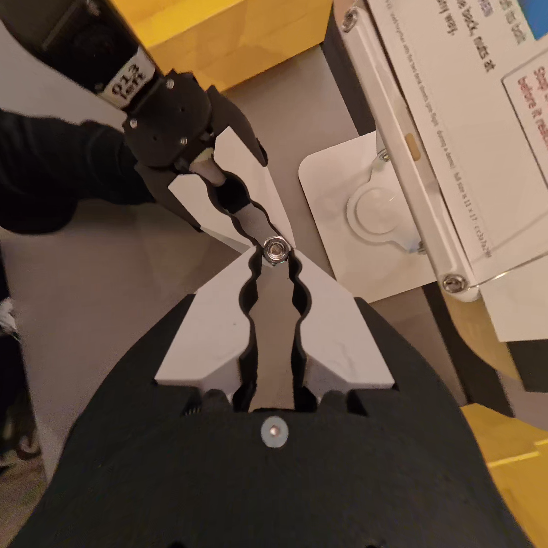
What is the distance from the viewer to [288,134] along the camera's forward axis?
0.345 meters

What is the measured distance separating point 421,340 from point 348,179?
0.785 ft

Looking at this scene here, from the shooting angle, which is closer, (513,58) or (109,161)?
(513,58)

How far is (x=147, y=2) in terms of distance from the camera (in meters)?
0.366

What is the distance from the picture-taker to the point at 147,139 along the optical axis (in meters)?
0.175

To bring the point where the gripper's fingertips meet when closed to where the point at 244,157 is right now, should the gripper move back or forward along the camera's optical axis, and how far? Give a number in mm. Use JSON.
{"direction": "forward", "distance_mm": 19}

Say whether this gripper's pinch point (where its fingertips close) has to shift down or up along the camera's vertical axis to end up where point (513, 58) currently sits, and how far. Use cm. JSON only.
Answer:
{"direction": "up", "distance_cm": 9.8}

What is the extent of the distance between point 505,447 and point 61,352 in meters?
0.533

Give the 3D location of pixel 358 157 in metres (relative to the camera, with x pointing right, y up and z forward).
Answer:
(0.121, 0.167, 0.329)

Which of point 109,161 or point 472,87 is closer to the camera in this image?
point 472,87

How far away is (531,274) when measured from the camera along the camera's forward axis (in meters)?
0.125

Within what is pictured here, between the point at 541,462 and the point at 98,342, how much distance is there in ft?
1.720

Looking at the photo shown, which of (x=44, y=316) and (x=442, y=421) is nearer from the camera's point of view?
(x=442, y=421)

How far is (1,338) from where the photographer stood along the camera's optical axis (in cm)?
32.1

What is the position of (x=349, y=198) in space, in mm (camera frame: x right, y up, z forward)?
(105, 105, 320)

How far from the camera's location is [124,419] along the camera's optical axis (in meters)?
0.055

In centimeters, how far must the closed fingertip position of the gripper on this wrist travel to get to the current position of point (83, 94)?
47.5

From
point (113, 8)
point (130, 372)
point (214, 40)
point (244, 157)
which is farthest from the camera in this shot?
point (214, 40)

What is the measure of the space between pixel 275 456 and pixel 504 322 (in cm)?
16.0

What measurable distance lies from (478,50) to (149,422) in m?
0.227

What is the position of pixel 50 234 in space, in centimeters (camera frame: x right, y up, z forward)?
(-34.6, 6.1, 35.5)

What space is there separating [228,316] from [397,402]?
5.7 cm

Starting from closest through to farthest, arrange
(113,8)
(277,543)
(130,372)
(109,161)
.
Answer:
(277,543), (130,372), (113,8), (109,161)

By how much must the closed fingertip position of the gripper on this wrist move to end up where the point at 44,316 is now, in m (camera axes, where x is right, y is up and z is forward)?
(-0.342, -0.077, 0.190)

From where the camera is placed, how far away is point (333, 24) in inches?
14.05

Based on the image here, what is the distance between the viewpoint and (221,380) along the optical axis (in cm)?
6.6

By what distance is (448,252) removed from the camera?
13.7 centimetres
